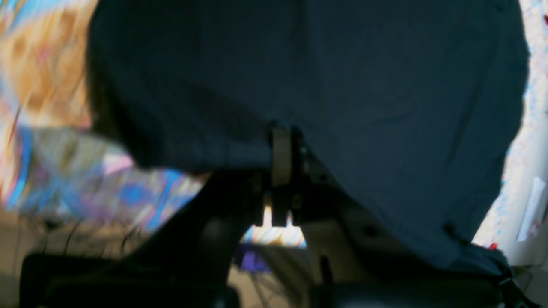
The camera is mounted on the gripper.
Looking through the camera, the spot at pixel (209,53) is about 6.8 inches away.
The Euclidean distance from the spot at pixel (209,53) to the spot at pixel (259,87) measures 1.8 inches.
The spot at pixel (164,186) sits 7.3 inches from the camera.
